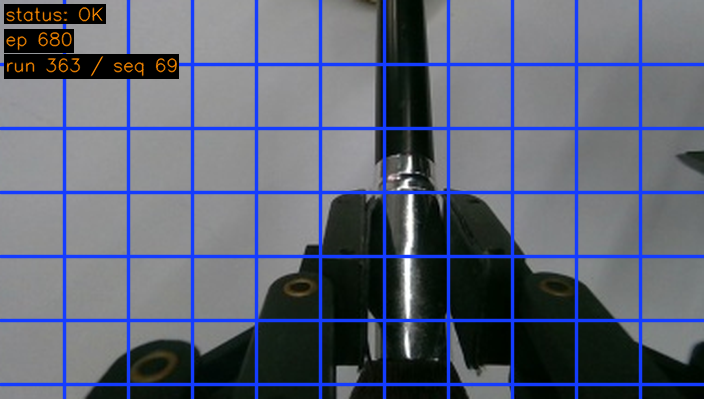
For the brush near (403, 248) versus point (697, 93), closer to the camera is the brush near (403, 248).
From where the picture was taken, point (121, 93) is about 21.7 centimeters away.
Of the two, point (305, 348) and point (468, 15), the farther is point (468, 15).
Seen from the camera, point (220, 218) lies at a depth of 18.7 centimeters.
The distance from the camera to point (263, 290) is 17.3 centimeters.
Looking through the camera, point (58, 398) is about 15.6 centimeters away.
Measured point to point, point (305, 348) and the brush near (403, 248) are 3.5 centimeters apart.
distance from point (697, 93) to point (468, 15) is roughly 13.5 centimeters
